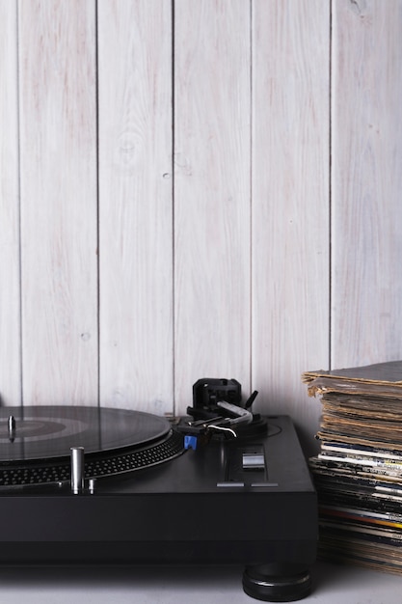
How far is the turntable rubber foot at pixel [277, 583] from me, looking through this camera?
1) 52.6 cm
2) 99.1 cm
2)
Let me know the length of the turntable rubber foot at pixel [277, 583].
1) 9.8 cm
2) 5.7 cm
2)
